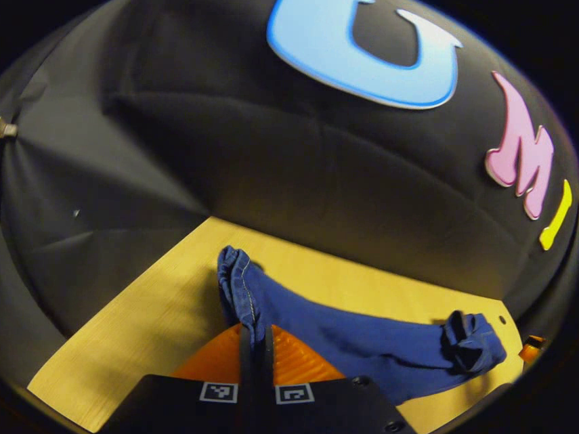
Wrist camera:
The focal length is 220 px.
Of pixel (128, 346) and pixel (225, 364), the one in front from the camera's view is pixel (225, 364).
Pixel (163, 349) sits 14.1 cm from the camera.
Of the two, pixel (162, 360) and pixel (286, 345), the one nearest the camera is pixel (286, 345).
From where the picture was taken, pixel (118, 365) is about 10.2 cm away.
The camera is separated from pixel (99, 355) by 10.0 cm.
